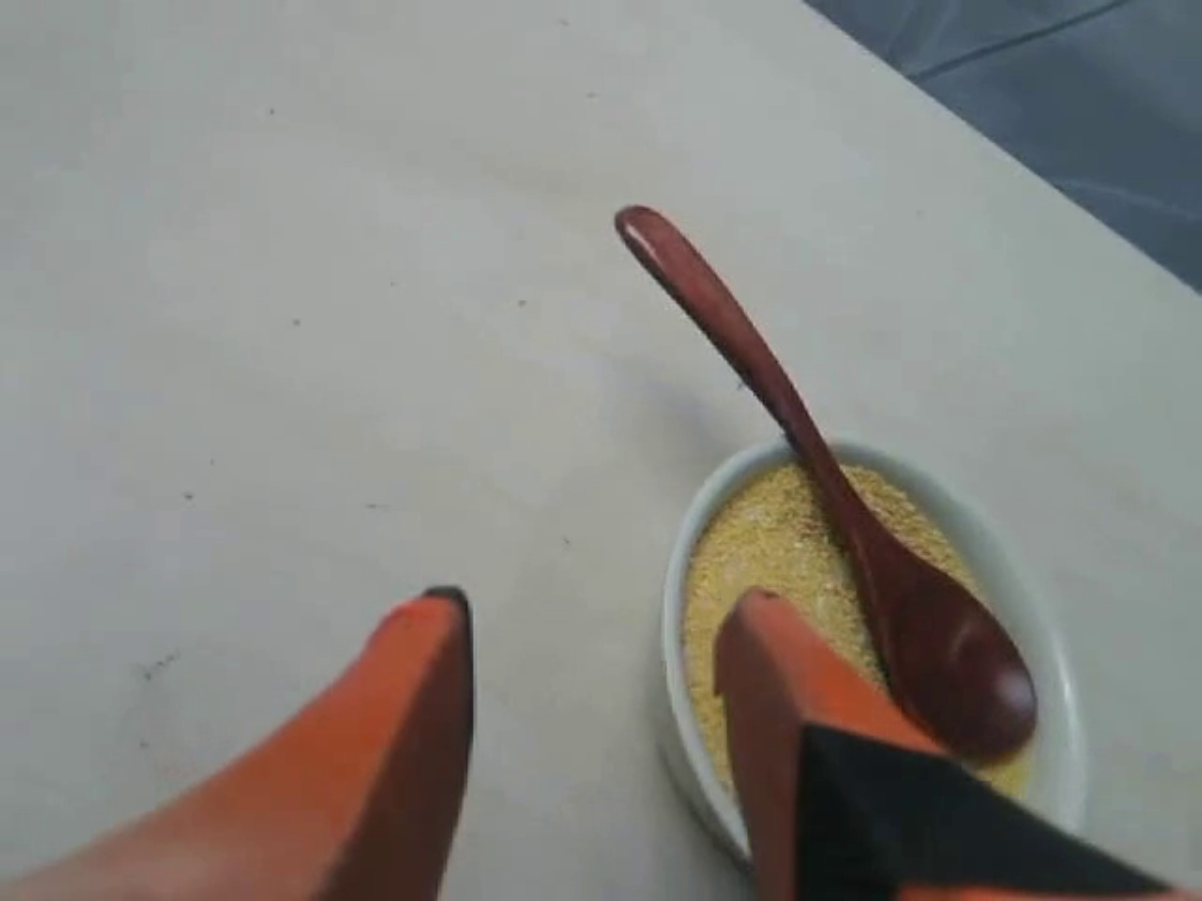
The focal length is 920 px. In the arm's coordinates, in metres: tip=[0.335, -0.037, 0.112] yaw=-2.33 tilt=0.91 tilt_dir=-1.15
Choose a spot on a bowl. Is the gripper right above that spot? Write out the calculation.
Bowl: pixel (699, 586)
Spot straight below the gripper: (371, 751)
Error right in the picture ~ 0.063 m
Error up in the picture ~ 0.037 m
Picture right, in the arm's axes = (cos(yaw), sin(yaw)) = (cos(-2.33), sin(-2.33)) = (-0.688, -0.725)
Picture up, in the arm's axes = (-sin(yaw), cos(yaw)) = (0.725, -0.688)
Move = error right * picture right + error up * picture up = 0.063 * (-0.688, -0.725) + 0.037 * (0.725, -0.688) = (-0.017, -0.071) m
New position = tip + move = (0.335, -0.037) + (-0.017, -0.071) = (0.318, -0.108) m
Length of the move = sqrt((-0.017)**2 + (-0.071)**2) = 0.073 m
Lined up (within 0.02 m)? 0.073 >= 0.02, so no
